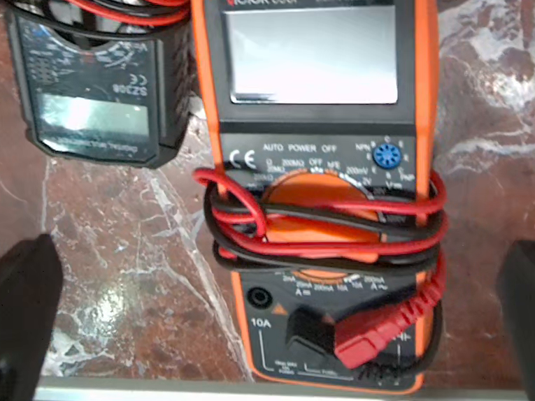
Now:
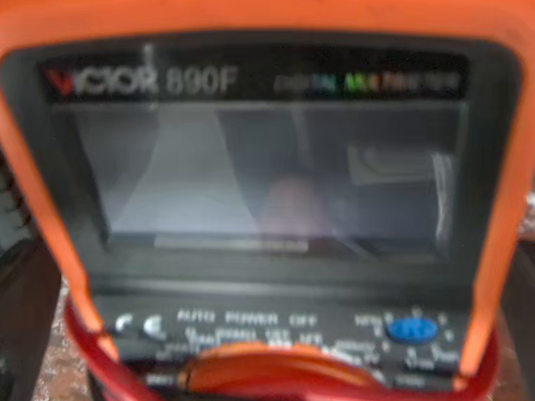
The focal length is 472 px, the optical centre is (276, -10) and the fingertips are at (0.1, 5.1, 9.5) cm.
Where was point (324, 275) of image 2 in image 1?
[339, 115]
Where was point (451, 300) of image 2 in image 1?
[405, 131]
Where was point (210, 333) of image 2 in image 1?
[279, 163]
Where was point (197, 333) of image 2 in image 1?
[272, 164]
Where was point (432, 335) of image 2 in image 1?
[398, 160]
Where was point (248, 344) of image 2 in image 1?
[300, 170]
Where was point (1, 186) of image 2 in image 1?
[176, 81]
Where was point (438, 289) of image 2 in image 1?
[397, 126]
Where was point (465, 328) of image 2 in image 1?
[414, 152]
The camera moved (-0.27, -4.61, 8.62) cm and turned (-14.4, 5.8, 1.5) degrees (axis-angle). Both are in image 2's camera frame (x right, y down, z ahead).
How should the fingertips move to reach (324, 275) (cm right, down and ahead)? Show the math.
In image 1: (339, 115)
Lens distortion: small
Without the rotation = (339, 115) rotated by (14.4, -5.8, -1.5) degrees = (291, -8)
Parallax in y = -8 − 275 = -283 px
Pixels from centre = -8 − (-10) = 2 px
Depth = (focal length × move down − pixels from centre × move ahead) ÷ parallax = (472 × (-4.61) − 2 × 8.62) ÷ (-283) = (-2175.92 − 17.24) ÷ (-283) = -2193.16 ÷ (-283) = 7.7 cm
Right of the camera ≈ 0.8 cm
Down from the camera ≈ 4.4 cm
From the fingertips = (right, down, depth) − fingertips = (0.8, 4.4, 7.7) − (0.1, 5.1, 9.5) = (0.7, -0.7, -1.8) cm
Between the fingers? maybe
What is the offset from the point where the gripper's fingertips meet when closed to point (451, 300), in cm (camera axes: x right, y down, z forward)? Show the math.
In image 1: (405, 131)
Lens distortion: small
Without the rotation = (405, 131) rotated by (14.4, -5.8, -1.5) degrees = (352, 4)
Parallax in y = 4 − 300 = -296 px
Pixels from centre = 4 − (-10) = 14 px
Depth = (focal length × move down − pixels from centre × move ahead) ÷ parallax = (472 × (-4.61) − 14 × 8.62) ÷ (-296) = (-2175.92 − 120.68) ÷ (-296) = -2296.6 ÷ (-296) = 7.8 cm
Right of the camera ≈ 2.9 cm
Down from the camera ≈ 4.8 cm
From the fingertips = (right, down, depth) − fingertips = (2.9, 4.8, 7.8) − (0.1, 5.1, 9.5) = (2.8, -0.3, -1.7) cm
Between the fingers? maybe
